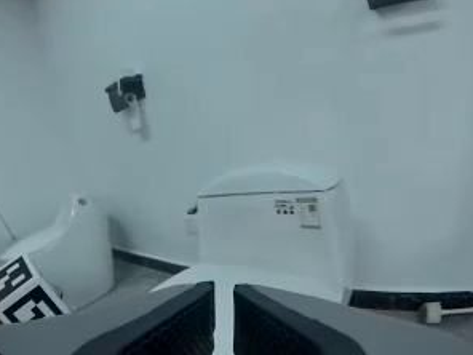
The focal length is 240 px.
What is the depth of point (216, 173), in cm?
99.1
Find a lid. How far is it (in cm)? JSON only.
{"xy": [280, 178], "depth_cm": 53.0}
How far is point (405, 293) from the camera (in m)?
0.679
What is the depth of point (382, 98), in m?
0.601
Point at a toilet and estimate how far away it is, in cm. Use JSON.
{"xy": [274, 227], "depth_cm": 55.2}
